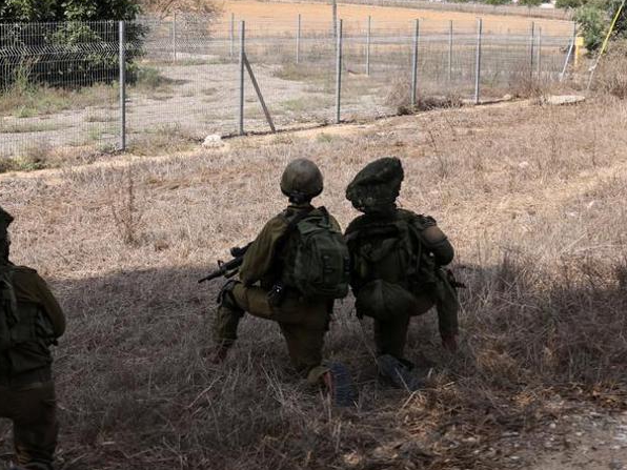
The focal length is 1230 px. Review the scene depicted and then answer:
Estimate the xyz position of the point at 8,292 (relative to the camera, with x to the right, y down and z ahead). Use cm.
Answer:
(-116, 22, 462)

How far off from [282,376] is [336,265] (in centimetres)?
82

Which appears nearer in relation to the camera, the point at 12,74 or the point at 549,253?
the point at 549,253

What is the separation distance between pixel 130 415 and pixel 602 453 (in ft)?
6.98

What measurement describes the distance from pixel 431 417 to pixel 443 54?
82.4ft

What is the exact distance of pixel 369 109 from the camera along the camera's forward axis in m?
22.0

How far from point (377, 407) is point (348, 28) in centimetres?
4718

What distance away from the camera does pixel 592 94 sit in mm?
23596

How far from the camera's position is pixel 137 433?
5521 millimetres

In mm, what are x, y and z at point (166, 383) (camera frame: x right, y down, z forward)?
(-741, 747, 6142)

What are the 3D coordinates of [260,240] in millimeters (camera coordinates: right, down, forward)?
(-258, 26, 5902)

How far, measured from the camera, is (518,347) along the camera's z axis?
6.64 metres

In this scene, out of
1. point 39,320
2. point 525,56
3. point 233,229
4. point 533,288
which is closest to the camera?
point 39,320

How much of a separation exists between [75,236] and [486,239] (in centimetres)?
333

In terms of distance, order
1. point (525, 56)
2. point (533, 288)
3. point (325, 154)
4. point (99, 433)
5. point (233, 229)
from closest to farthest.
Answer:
point (99, 433) → point (533, 288) → point (233, 229) → point (325, 154) → point (525, 56)

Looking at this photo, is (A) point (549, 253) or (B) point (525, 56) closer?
(A) point (549, 253)

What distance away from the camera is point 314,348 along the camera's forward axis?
6018mm

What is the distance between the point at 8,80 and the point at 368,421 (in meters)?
13.3

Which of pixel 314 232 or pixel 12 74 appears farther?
pixel 12 74

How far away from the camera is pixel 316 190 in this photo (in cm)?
583

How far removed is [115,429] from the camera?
5.62 m

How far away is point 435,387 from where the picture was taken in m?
6.11

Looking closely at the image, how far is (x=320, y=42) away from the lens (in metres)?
29.7
